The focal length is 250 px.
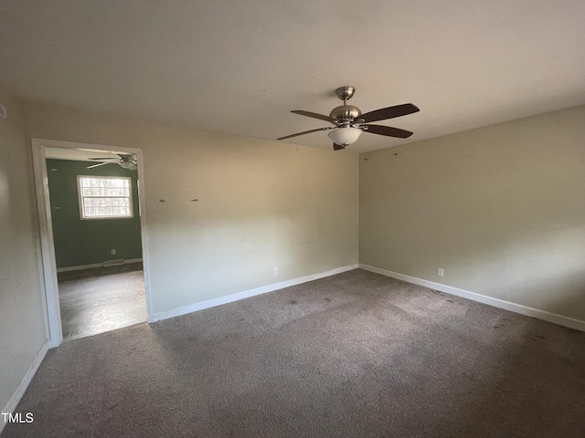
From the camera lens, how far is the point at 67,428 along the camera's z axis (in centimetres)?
156

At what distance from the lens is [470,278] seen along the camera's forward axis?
11.3 feet

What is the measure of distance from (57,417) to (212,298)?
180 cm

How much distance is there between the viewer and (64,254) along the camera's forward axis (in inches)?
202

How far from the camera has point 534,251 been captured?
2.91 m

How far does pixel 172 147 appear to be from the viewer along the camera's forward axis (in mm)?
2979

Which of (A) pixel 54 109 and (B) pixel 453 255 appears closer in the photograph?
(A) pixel 54 109

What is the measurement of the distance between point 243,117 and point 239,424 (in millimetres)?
2679

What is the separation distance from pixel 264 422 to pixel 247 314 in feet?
5.17

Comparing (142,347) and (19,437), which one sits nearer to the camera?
(19,437)

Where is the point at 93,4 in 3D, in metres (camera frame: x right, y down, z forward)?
(-0.90, -0.98, 1.12)

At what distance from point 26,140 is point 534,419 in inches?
178

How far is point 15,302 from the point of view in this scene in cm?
188

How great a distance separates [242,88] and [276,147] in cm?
180

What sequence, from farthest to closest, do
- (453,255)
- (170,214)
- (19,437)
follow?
(453,255), (170,214), (19,437)

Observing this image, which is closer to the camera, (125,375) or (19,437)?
(19,437)

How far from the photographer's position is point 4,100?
6.11 feet

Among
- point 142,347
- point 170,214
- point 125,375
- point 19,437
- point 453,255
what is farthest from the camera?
point 453,255

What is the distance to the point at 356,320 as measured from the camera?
2.91 meters

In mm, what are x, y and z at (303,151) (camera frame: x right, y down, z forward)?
(176, -1125, 4125)

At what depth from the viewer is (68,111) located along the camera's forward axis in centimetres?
242

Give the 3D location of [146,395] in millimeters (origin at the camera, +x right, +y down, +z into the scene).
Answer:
(-1082, 1313, 1828)

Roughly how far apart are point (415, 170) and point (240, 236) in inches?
117
